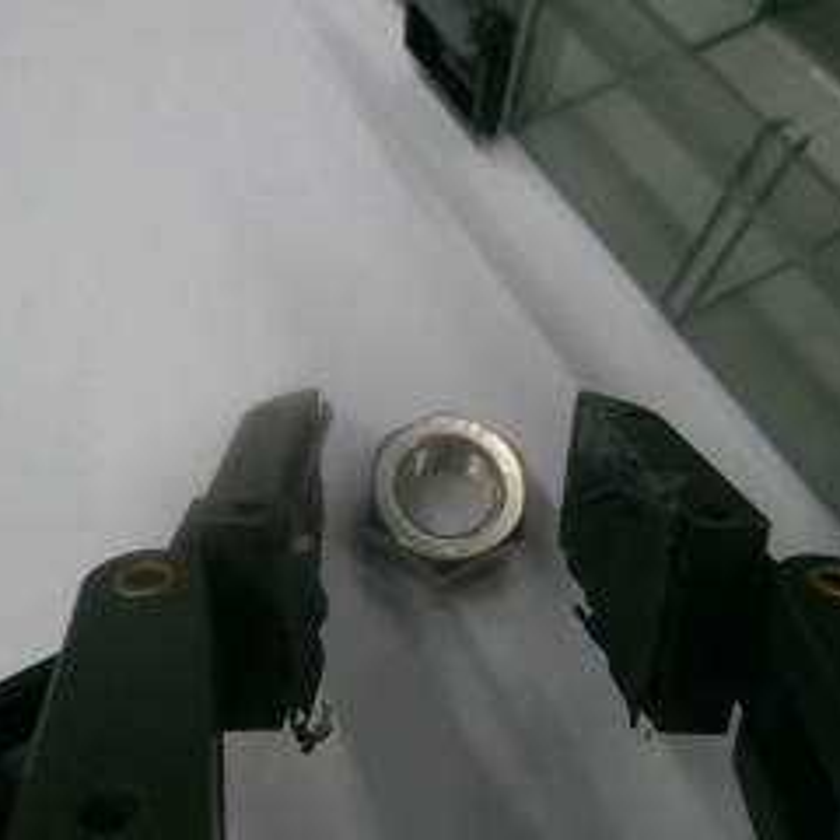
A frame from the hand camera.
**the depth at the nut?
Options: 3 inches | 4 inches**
4 inches

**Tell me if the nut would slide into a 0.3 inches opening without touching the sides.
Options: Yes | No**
No

